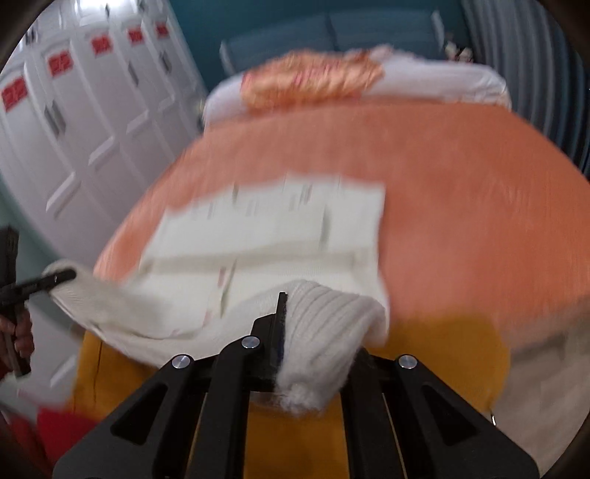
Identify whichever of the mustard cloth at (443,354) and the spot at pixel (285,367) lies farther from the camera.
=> The mustard cloth at (443,354).
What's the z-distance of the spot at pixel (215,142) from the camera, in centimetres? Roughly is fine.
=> 94 centimetres.
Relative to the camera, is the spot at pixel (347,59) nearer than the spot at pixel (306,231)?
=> No.
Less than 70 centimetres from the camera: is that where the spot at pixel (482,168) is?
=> Yes.
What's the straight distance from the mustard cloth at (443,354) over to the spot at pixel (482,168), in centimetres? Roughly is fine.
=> 45 centimetres.
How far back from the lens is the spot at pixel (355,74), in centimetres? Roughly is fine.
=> 78 centimetres.
